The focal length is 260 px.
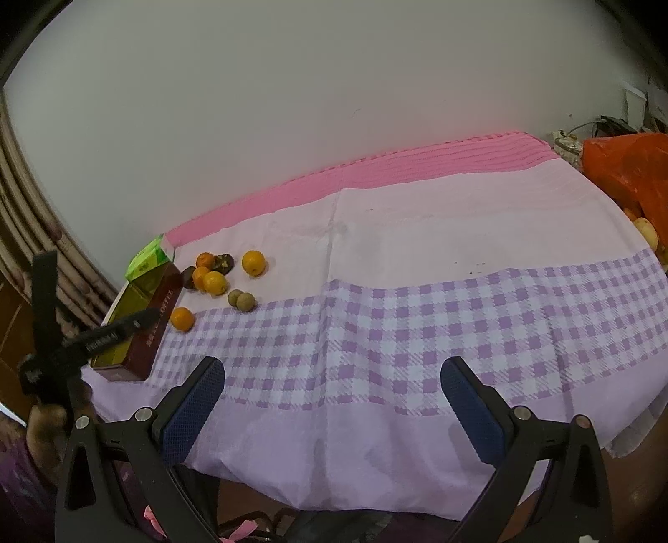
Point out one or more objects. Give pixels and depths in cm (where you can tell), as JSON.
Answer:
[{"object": "cloth", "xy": [418, 318], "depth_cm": 23.9}, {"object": "tin", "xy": [148, 343], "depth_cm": 32.9}, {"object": "orange plastic bag", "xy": [626, 171]}, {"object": "fruits", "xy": [215, 282], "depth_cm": 36.5}]

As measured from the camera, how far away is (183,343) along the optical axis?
0.334 m

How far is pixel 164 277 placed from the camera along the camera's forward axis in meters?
0.405

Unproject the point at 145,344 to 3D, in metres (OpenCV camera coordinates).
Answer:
(-0.301, 0.098, 0.323)

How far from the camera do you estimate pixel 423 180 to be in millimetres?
415

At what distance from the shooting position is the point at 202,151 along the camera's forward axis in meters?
0.546

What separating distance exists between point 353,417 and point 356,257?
0.691 feet

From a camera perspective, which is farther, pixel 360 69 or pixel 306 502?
pixel 360 69

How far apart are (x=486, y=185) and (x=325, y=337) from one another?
0.359 metres

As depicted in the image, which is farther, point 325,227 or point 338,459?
point 325,227

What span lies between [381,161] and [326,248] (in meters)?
0.287

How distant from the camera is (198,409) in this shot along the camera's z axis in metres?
0.079

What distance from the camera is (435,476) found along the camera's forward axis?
13.2 centimetres

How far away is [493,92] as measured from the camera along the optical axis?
14.45 inches

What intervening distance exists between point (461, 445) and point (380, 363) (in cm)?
10.0

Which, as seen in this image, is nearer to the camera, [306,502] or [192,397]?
[192,397]

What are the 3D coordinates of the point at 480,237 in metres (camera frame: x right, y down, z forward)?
(0.185, -0.058, 0.285)

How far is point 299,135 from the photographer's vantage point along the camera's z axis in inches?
20.31
